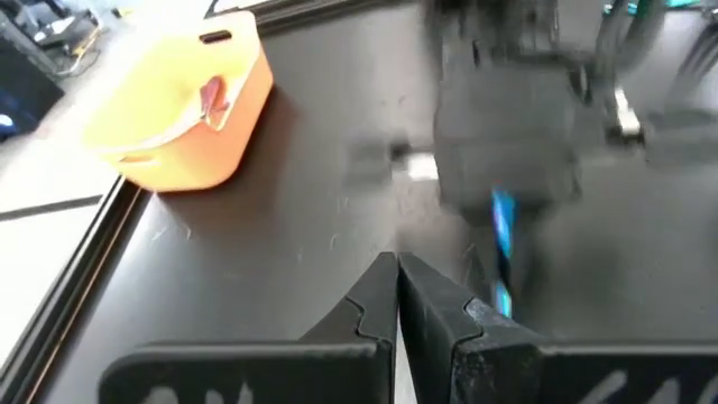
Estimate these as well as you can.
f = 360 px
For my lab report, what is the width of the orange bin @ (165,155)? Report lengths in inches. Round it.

~8 in

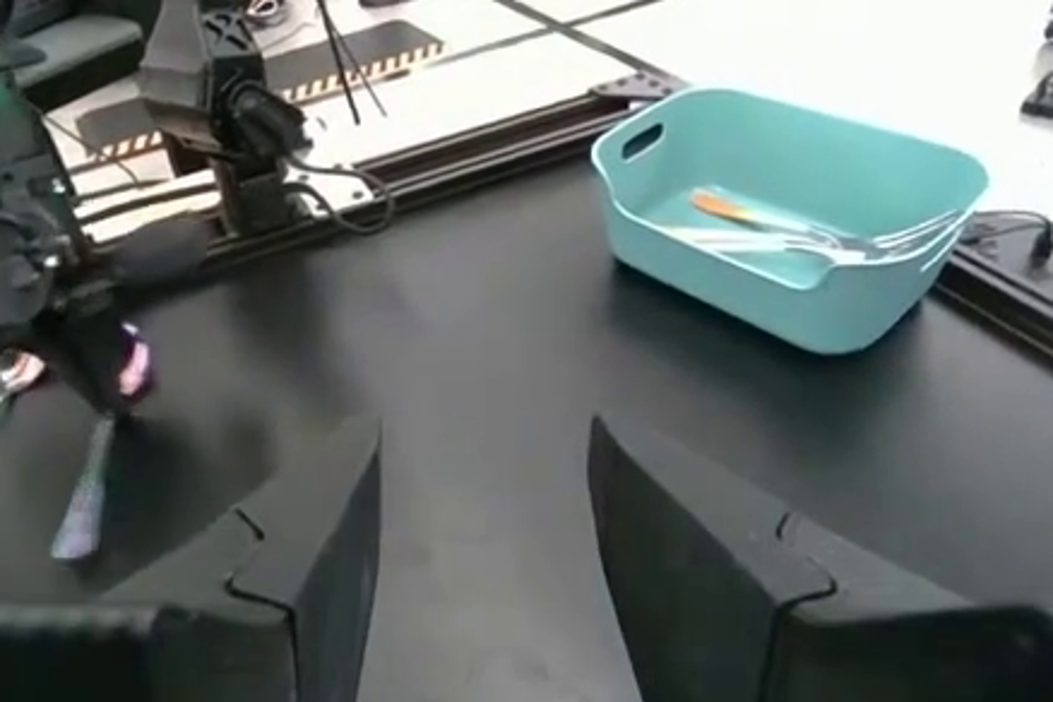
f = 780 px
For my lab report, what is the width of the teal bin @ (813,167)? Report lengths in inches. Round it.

~8 in

